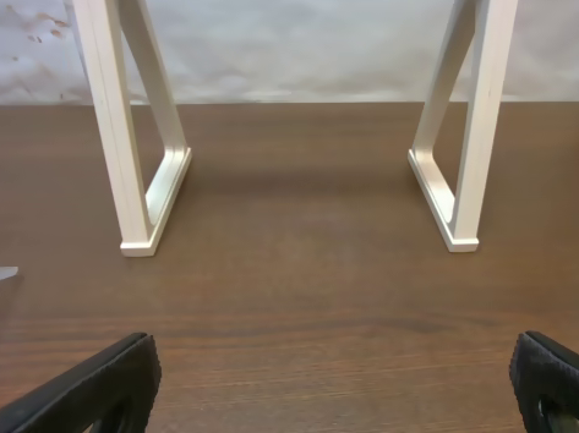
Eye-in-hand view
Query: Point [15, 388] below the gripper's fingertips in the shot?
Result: yes
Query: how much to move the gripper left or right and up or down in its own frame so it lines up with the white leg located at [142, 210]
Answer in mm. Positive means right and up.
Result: [-161, -78]
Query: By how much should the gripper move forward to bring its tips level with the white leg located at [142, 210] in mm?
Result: 213
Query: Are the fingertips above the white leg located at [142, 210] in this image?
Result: no
